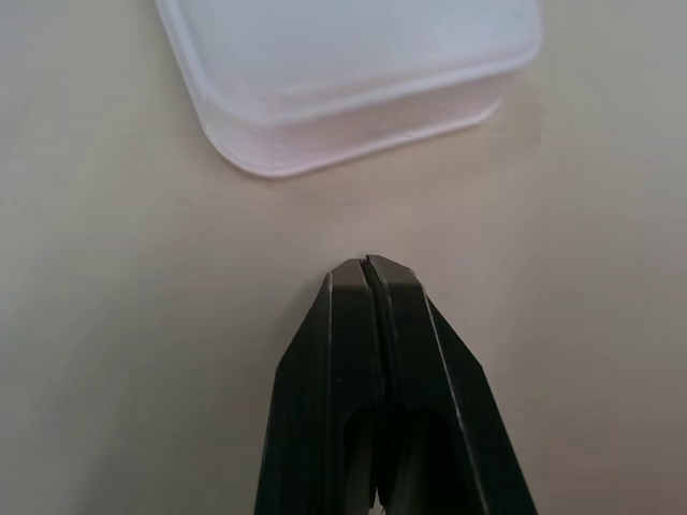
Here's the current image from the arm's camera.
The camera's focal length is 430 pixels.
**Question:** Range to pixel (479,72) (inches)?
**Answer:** 3.9 inches

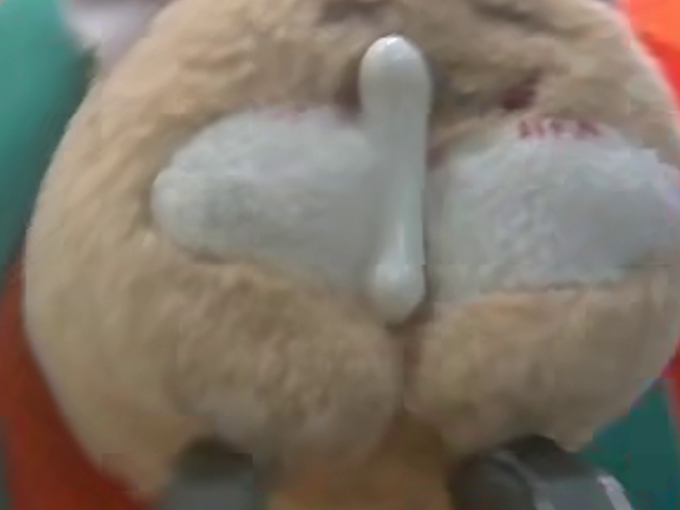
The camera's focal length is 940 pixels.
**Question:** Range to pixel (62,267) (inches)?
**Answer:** 3.7 inches

